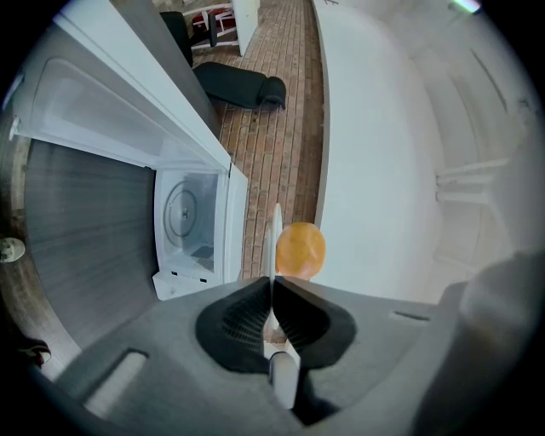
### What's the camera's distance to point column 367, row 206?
28 in

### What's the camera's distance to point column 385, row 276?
31 in

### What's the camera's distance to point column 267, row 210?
32 in

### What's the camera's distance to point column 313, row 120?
30 in

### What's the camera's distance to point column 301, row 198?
32 in

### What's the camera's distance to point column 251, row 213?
32 in

